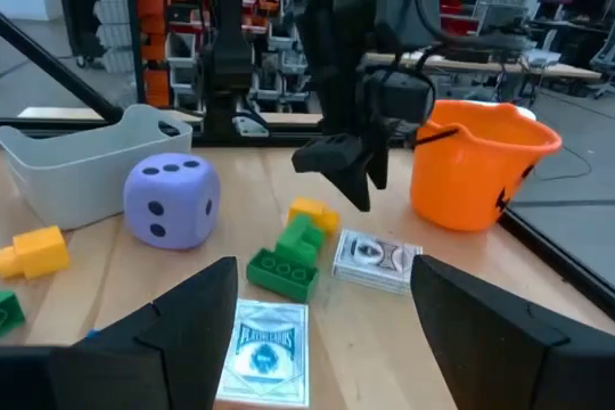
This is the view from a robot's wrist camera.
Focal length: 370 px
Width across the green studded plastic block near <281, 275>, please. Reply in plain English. 3.5 centimetres wide.
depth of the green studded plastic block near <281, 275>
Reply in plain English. The green studded plastic block near <281, 275> sits about 34.8 centimetres away.
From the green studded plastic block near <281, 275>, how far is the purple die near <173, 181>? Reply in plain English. About 13.8 centimetres apart.
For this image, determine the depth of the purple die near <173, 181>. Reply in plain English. Close to 35.8 centimetres.
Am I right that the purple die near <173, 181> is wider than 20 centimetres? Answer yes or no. no
